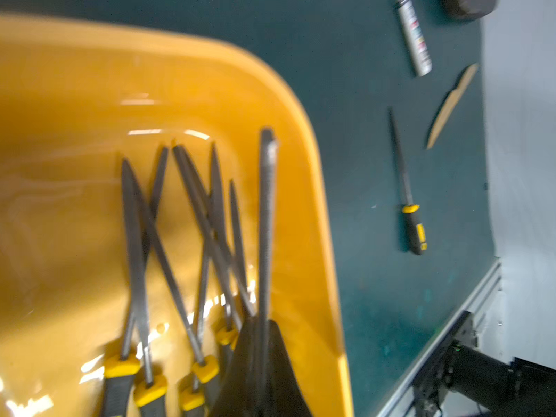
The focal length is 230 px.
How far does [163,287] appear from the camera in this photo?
13.1 centimetres

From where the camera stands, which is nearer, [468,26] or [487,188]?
[468,26]

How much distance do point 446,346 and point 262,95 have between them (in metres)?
0.433

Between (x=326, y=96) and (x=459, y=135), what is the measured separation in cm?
30.2

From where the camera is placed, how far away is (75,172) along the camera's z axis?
10.5 cm

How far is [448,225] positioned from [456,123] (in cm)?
15.0

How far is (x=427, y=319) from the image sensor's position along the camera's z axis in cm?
34.3

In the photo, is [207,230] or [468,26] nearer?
[207,230]

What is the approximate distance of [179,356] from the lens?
138 millimetres

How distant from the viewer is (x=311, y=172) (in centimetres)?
11.1

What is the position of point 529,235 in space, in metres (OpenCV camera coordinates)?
(0.490, 0.049, 0.493)

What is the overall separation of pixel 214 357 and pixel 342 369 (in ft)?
0.253

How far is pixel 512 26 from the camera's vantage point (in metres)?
0.426

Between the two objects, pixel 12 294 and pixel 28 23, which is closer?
pixel 28 23

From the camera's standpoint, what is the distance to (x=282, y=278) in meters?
0.148

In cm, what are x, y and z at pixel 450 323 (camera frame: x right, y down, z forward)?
(27.2, 17.0, 39.4)

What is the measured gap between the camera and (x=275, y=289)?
15.7 centimetres

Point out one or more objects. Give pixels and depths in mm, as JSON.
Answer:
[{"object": "loose file", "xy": [413, 227], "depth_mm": 291}]
